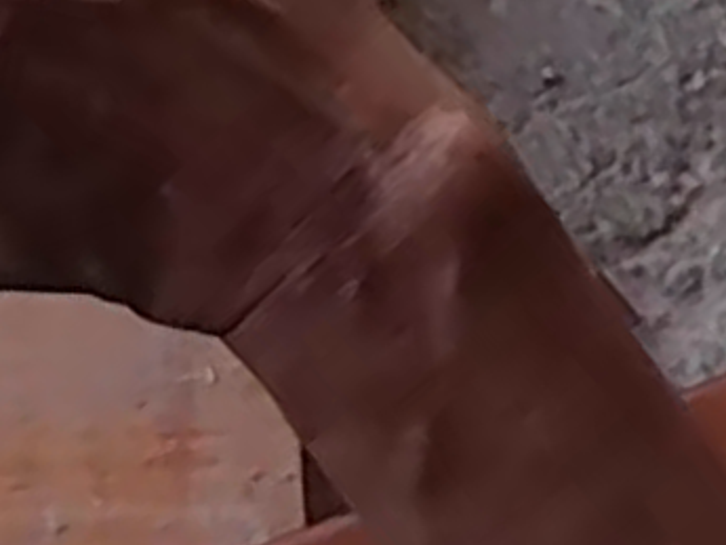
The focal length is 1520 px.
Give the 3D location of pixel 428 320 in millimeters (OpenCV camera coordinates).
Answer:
(11, 8, 263)

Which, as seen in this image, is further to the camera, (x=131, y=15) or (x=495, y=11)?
(x=495, y=11)

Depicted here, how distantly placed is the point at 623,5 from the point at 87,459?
39.9 centimetres

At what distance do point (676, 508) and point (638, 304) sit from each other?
1.769ft

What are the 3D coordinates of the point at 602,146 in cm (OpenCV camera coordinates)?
(12.5, -6.6, 82.4)

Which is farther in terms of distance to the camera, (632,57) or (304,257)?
(632,57)

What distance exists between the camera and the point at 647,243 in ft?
2.64

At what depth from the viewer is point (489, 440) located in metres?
0.27

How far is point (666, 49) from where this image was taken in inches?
33.50

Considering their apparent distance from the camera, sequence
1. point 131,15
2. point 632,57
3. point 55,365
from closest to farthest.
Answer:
point 131,15
point 55,365
point 632,57

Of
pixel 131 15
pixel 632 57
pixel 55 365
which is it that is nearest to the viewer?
pixel 131 15

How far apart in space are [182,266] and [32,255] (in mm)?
29

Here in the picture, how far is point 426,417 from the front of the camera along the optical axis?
265 millimetres

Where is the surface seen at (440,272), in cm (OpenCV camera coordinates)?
(1.3, 0.0, 26.3)

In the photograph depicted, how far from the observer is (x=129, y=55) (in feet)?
0.84

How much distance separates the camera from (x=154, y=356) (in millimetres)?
678

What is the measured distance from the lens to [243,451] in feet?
2.18

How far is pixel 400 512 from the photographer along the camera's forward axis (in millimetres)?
270

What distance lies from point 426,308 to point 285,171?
34 millimetres

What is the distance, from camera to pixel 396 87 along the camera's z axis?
0.27 metres

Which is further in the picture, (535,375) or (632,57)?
(632,57)

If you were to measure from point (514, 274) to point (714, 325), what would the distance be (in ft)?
1.78
